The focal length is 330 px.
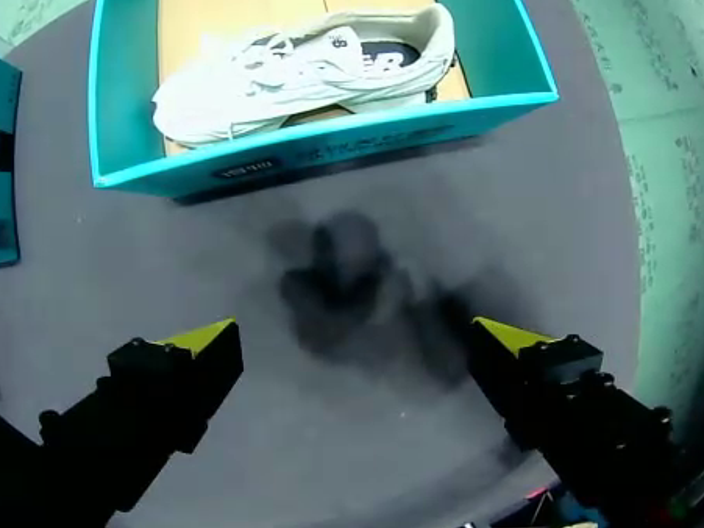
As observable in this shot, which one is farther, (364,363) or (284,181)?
(364,363)

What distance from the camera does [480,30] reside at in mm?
257

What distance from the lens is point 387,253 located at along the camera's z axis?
13.72 inches

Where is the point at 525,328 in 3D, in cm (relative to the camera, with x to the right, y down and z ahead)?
(22.1, 9.1, 38.2)

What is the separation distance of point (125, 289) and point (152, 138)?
17.8cm

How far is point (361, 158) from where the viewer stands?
332 millimetres

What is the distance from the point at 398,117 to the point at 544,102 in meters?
0.127

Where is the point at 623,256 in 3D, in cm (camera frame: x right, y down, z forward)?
(42.8, 1.1, 39.5)

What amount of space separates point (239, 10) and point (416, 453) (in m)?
0.597

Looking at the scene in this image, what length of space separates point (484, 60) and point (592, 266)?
32.3 centimetres

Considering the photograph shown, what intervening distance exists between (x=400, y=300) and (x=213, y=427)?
11.09 inches

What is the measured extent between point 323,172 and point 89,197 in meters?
0.292

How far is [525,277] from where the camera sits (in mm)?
372

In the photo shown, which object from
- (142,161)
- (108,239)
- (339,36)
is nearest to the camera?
(339,36)

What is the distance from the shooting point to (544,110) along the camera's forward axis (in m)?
0.348

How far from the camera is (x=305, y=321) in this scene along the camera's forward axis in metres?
0.349

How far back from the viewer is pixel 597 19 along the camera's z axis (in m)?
1.120

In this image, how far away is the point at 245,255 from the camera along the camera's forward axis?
33.4 centimetres

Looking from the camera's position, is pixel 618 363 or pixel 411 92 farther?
pixel 618 363

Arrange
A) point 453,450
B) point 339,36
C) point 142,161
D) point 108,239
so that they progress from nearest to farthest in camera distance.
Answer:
1. point 339,36
2. point 142,161
3. point 108,239
4. point 453,450

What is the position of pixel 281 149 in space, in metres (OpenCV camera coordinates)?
(-0.048, -0.077, 0.212)

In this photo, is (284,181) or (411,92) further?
(284,181)

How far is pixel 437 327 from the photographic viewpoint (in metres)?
0.366
